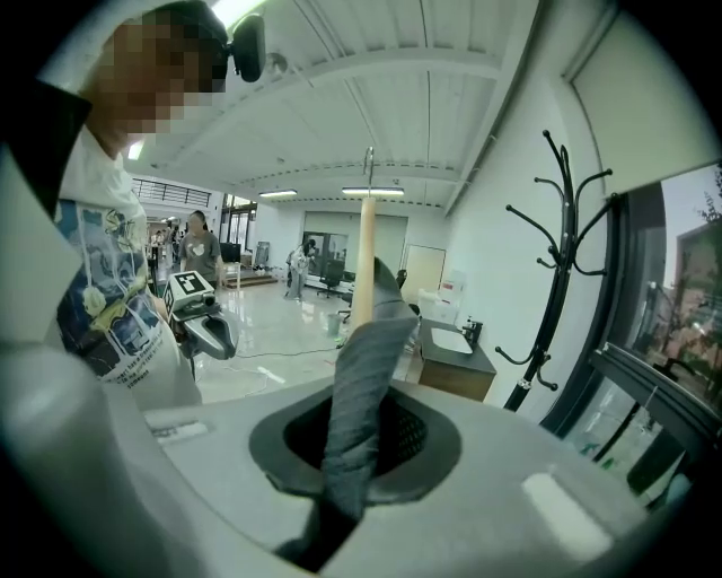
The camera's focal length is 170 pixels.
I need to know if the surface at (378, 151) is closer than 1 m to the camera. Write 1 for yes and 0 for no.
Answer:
0
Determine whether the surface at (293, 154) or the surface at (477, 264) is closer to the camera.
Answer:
the surface at (477, 264)
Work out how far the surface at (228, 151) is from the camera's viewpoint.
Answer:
~2.04 m
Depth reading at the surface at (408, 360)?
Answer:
~2.16 m
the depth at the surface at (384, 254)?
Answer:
~4.56 m
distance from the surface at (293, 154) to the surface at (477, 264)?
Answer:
~3.28 m
